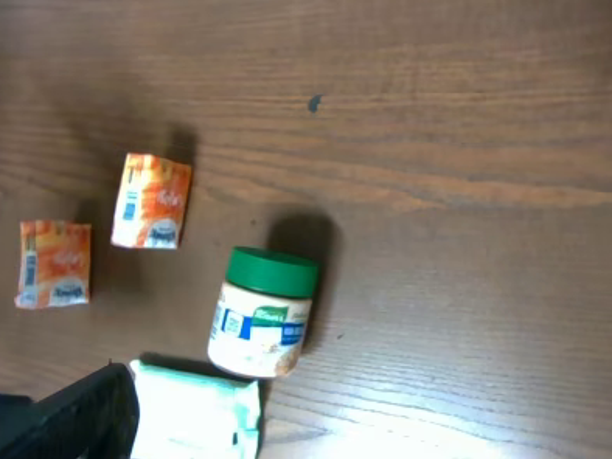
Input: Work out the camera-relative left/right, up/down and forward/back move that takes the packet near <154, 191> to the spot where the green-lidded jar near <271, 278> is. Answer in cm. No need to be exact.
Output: 11 right, then 6 down, then 6 back
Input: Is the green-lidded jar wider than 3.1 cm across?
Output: Yes.
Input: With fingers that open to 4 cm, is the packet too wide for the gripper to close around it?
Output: Yes.
